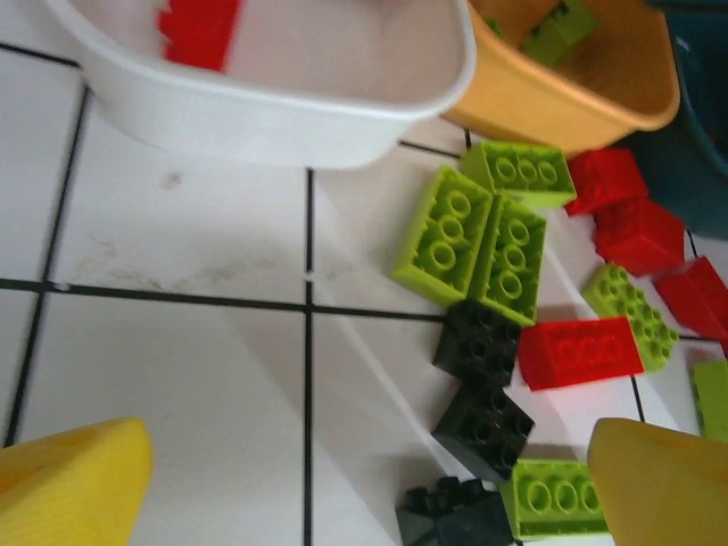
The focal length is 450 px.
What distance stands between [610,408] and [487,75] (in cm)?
19.2

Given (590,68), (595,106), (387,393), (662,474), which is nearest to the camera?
(662,474)

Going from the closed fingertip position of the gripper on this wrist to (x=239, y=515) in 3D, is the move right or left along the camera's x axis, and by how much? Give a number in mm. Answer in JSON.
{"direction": "left", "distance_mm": 46}

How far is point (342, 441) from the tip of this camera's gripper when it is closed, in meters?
0.098

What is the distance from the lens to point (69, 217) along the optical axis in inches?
6.74

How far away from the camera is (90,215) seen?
17.4 cm

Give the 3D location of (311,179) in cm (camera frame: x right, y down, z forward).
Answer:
(-2.5, -4.7, 22.0)

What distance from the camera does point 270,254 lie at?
19.9cm

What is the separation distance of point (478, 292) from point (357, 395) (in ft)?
0.241

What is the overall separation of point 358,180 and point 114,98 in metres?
0.113

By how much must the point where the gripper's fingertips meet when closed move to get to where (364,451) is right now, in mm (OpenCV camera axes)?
(0, 39, 94)

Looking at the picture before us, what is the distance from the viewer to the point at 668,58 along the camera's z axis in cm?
27.1

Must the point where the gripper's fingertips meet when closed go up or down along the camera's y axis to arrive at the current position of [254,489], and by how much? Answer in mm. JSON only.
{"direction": "down", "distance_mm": 45}

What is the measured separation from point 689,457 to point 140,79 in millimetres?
165

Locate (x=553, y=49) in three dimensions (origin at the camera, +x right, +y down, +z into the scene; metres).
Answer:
(0.129, -0.153, 0.301)

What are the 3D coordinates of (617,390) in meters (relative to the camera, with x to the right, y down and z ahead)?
(0.147, 0.066, 0.257)

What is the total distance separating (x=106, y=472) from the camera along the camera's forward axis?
0.078 meters

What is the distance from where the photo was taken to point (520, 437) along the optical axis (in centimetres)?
19.7

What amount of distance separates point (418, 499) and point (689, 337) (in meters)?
0.235

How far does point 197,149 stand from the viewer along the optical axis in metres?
0.185

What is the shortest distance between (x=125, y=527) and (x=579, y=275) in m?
0.264

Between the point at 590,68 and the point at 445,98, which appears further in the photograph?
the point at 590,68

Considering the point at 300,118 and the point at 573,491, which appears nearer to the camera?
the point at 300,118

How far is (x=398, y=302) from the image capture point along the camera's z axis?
21.7cm

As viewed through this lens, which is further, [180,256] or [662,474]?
[180,256]

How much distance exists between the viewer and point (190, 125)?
0.166 metres

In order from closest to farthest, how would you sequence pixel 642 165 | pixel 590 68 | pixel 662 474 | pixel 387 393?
pixel 662 474
pixel 387 393
pixel 642 165
pixel 590 68
